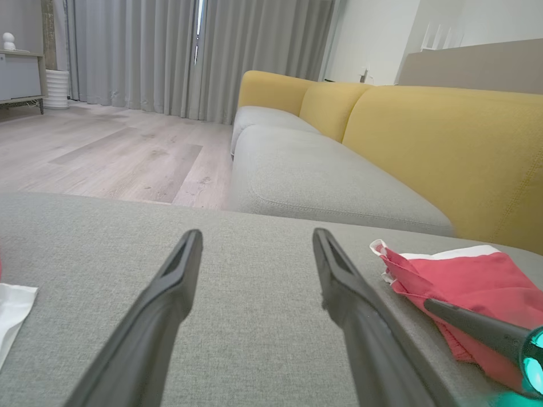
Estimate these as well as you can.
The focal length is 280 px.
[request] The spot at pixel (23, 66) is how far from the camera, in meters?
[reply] around 2.025m
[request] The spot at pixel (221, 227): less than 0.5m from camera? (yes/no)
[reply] yes
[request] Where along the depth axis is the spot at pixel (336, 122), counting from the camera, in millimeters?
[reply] around 1766mm
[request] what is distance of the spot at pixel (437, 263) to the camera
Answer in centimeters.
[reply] around 30.7cm
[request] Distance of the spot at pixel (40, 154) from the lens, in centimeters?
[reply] around 151.1cm
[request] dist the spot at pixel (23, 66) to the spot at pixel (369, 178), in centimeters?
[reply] around 269.2cm
